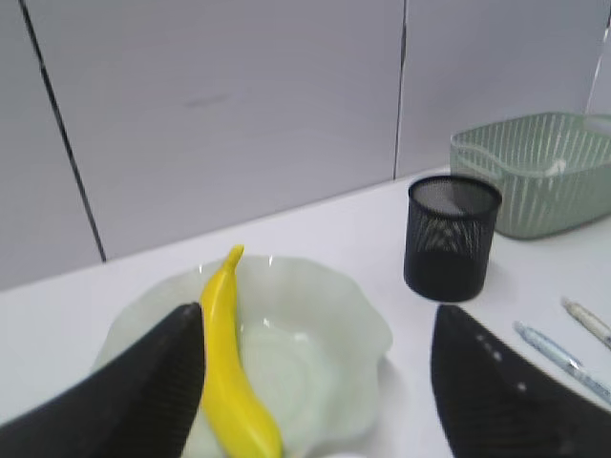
[request] Looking at this image, would you say the gripper sits to the right of the plate seen at (353, 325)? (yes/no)
[reply] no
[request] is the plate seen at (353, 325) left or right of the banana seen at (230, 373) in this picture?
[reply] right
[request] Along the gripper's pointing axis, does a displacement of 8.9 cm bring the fingertips beyond the plane level with the banana seen at (230, 373)? (yes/no)
[reply] no
